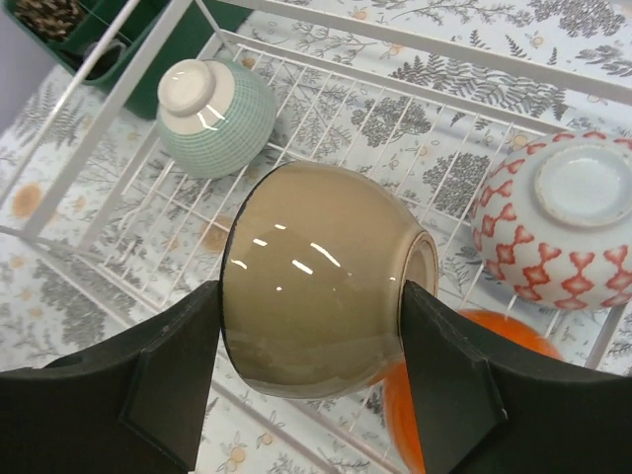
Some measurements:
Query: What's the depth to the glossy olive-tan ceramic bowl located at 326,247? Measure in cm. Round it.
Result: About 14 centimetres.
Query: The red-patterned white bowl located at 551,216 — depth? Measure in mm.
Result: The red-patterned white bowl located at 551,216 sits about 209 millimetres away.
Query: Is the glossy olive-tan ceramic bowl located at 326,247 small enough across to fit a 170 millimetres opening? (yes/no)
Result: yes
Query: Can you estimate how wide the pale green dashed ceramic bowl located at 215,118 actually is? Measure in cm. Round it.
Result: I'd estimate 10 centimetres.
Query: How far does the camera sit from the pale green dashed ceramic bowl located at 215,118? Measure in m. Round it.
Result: Somewhere near 0.31 metres.
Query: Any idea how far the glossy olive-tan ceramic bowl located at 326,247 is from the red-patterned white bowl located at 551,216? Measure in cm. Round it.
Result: About 14 centimetres.
